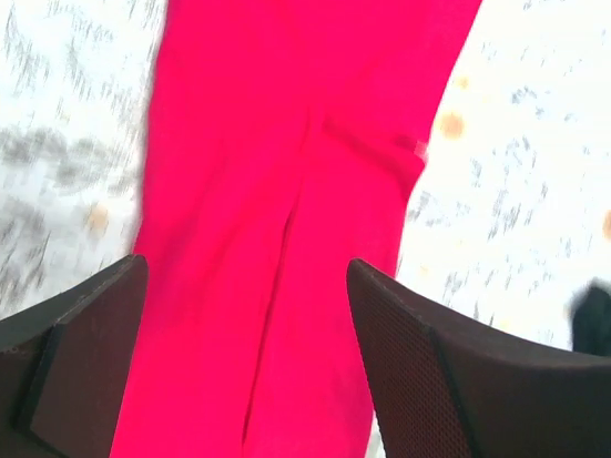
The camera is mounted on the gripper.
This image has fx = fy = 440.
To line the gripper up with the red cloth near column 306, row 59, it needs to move 4 centimeters right.
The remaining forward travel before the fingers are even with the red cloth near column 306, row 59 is 21 centimeters.
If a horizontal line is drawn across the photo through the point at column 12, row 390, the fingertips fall above it.
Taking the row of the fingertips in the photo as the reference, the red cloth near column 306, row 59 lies above it.
